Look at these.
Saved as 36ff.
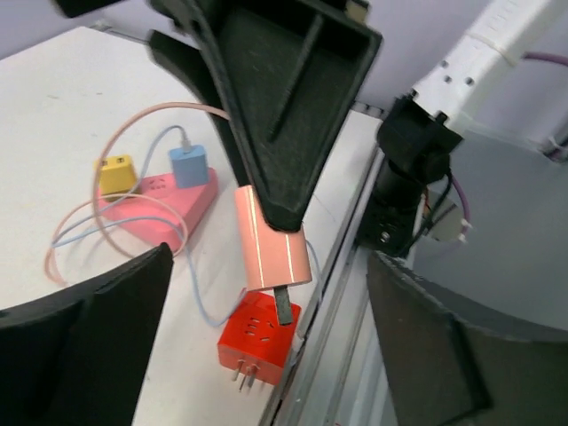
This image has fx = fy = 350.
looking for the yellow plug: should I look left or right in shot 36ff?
Left
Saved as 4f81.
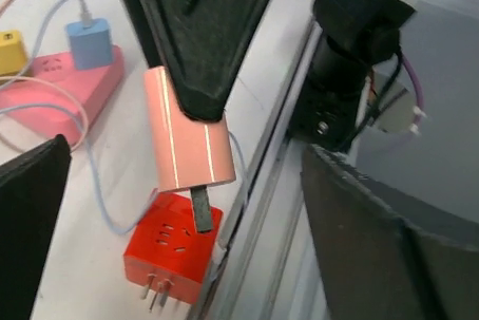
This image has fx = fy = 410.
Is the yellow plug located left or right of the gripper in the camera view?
Left
